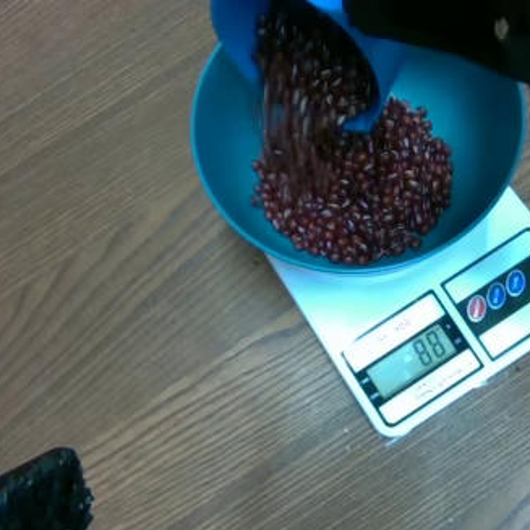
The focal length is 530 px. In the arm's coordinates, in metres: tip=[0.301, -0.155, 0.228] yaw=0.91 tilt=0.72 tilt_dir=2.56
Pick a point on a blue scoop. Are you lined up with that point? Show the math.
Blue scoop: at (235, 41)
Spot straight below the gripper: (369, 449)
Error right in the image ≈ -0.058 m
Error up in the image ≈ 0.185 m
Image right, in the arm's axes = (cos(yaw), sin(yaw)) = (cos(0.91), sin(0.91)) = (0.614, 0.790)
Image up, in the arm's axes = (-sin(yaw), cos(yaw)) = (-0.790, 0.614)
Move = error right × image right + error up × image up = -0.058 × (0.614, 0.790) + 0.185 × (-0.790, 0.614) = (-0.182, 0.068) m
Goal = tip + move = (0.301, -0.155) + (-0.182, 0.068) = (0.119, -0.087) m
Length of the move = √((-0.182)² + 0.068²) = 0.194 m
Lined up (within 0.02 m)? 0.194 ≥ 0.02, so no
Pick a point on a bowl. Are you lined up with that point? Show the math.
Bowl: at (474, 99)
Spot straight below the gripper: (369, 449)
Error right in the image ≈ 0.063 m
Error up in the image ≈ 0.193 m
Image right, in the arm's axes = (cos(yaw), sin(yaw)) = (cos(0.91), sin(0.91)) = (0.614, 0.790)
Image up, in the arm's axes = (-sin(yaw), cos(yaw)) = (-0.790, 0.614)
Move = error right × image right + error up × image up = 0.063 × (0.614, 0.790) + 0.193 × (-0.790, 0.614) = (-0.114, 0.168) m
Goal = tip + move = (0.301, -0.155) + (-0.114, 0.168) = (0.187, 0.013) m
Length of the move = √((-0.114)² + 0.168²) = 0.203 m
Lined up (within 0.02 m)? 0.203 ≥ 0.02, so no
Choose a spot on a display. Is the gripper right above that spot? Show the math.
Display: at (427, 350)
Spot straight below the gripper: (369, 449)
Error right in the image ≈ 0.035 m
Error up in the image ≈ 0.058 m
Image right, in the arm's axes = (cos(yaw), sin(yaw)) = (cos(0.91), sin(0.91)) = (0.614, 0.790)
Image up, in the arm's axes = (-sin(yaw), cos(yaw)) = (-0.790, 0.614)
Move = error right × image right + error up × image up = 0.035 × (0.614, 0.790) + 0.058 × (-0.790, 0.614) = (-0.024, 0.063) m
Goal = tip + move = (0.301, -0.155) + (-0.024, 0.063) = (0.277, -0.092) m
Length of the move = √((-0.024)² + 0.063²) = 0.067 m
Lined up (within 0.02 m)? 0.067 ≥ 0.02, so no
